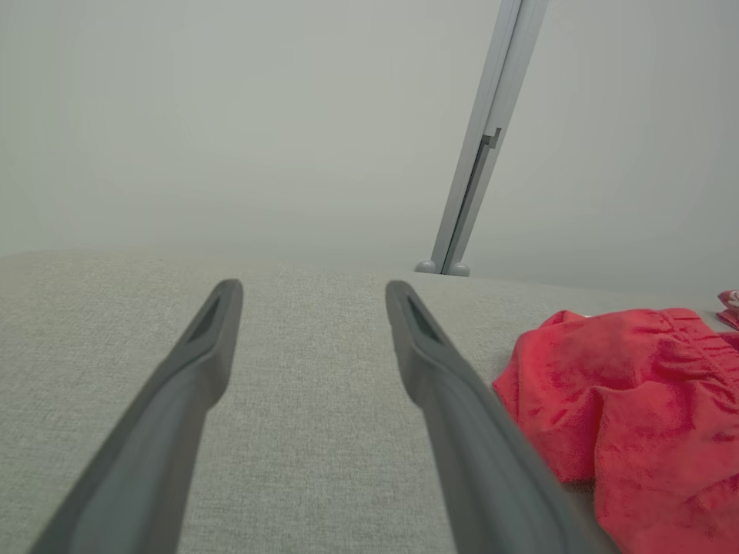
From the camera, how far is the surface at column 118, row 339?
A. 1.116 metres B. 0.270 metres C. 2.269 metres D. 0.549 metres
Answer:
B. 0.270 metres
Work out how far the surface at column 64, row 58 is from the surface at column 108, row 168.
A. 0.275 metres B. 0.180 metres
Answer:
B. 0.180 metres
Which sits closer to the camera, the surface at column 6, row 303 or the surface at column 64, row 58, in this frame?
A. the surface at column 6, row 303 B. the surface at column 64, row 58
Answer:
A. the surface at column 6, row 303
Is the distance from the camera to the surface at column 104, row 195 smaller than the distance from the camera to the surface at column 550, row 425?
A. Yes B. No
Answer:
B. No
